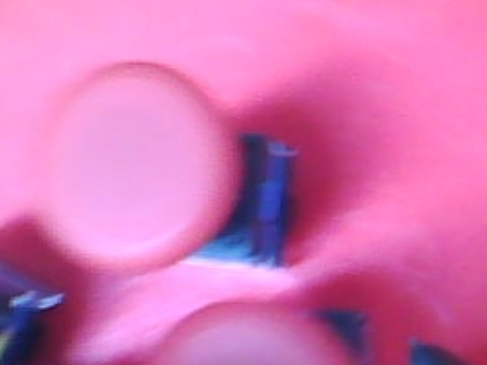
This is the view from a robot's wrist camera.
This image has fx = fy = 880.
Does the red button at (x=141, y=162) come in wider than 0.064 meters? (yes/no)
No.
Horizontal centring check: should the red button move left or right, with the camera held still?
Right.
